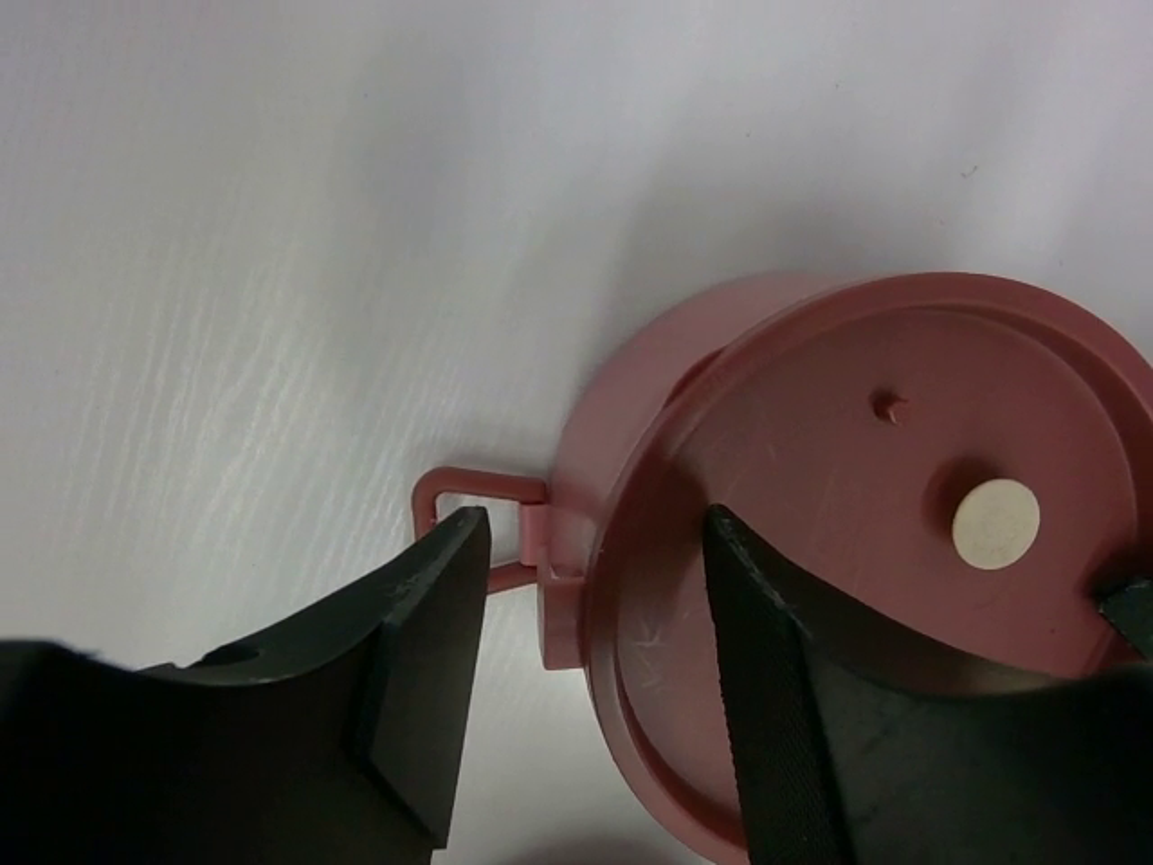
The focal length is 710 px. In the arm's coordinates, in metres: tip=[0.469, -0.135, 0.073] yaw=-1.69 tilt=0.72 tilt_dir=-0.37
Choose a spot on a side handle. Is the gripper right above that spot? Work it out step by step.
Side handle: at (478, 483)
Going straight down, the gripper lands at: (590, 524)
Gap right in the picture ≈ -0.021 m
Gap up in the picture ≈ -0.003 m
Picture right, in the arm's axes = (cos(yaw), sin(yaw)) = (cos(-1.69), sin(-1.69)) = (-0.119, -0.993)
Picture up, in the arm's axes = (-sin(yaw), cos(yaw)) = (0.993, -0.119)
Move = gap right × picture right + gap up × picture up = -0.021 × (-0.119, -0.993) + (-0.003) × (0.993, -0.119) = (0.000, 0.021) m
New position = tip + move = (0.469, -0.135) + (0.000, 0.021) = (0.469, -0.114) m
Distance to move = √(0.000² + 0.021²) = 0.021 m
Lined up (within 0.02 m)? 0.021 ≥ 0.02, so no
